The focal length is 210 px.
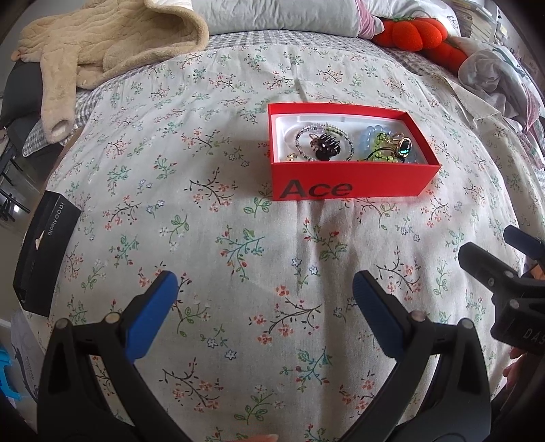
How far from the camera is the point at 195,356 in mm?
140

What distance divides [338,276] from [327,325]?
0.148 ft

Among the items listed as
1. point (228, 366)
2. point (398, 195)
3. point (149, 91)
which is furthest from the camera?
point (149, 91)

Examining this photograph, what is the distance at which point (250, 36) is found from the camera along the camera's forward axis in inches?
17.48

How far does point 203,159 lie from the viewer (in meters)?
0.24

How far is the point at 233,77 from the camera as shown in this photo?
0.36 meters

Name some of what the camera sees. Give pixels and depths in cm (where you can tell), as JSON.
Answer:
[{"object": "green stone", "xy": [404, 146], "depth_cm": 17.0}, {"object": "beaded bracelet", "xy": [306, 131]}, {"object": "beige fleece garment", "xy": [102, 44]}, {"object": "black phone box", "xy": [43, 251]}]

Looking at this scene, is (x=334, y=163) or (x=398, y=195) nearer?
(x=334, y=163)

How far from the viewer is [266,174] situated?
233 millimetres

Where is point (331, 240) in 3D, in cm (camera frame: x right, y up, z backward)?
(6.4, -2.5, -18.9)

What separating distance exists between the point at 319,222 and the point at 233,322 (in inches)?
4.84

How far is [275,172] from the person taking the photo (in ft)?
0.57

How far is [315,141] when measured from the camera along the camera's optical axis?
195 millimetres

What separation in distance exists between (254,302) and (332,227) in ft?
0.33

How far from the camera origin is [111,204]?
0.726 ft

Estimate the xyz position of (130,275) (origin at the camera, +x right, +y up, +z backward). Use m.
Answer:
(-0.137, -0.063, -0.178)

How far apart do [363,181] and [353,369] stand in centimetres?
17.0

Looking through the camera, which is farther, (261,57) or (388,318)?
(261,57)
